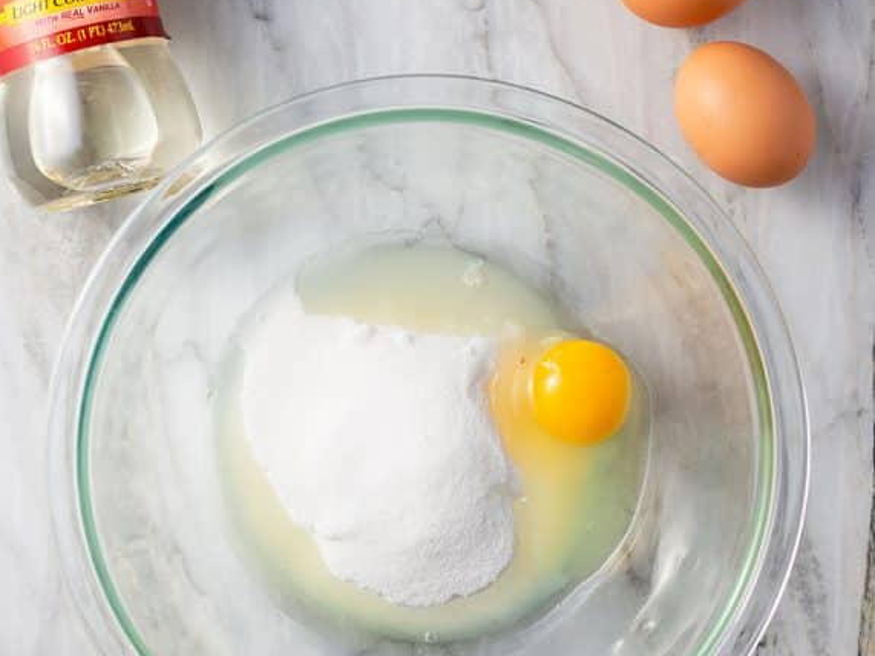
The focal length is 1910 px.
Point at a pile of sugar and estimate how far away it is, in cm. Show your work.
Pixel: (380, 451)
Edge pixels: (267, 302), (486, 586)
Apparent size = sqrt((486 - 267)**2 + (586 - 302)**2) = 359 px
Physical size ~ 12.3 cm
Distance = focal length * physical size / apparent size = 1910 * 12.3 / 359 = 65.4 cm
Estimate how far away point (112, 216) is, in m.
0.69
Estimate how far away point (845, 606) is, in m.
0.70
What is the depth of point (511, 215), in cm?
68.6
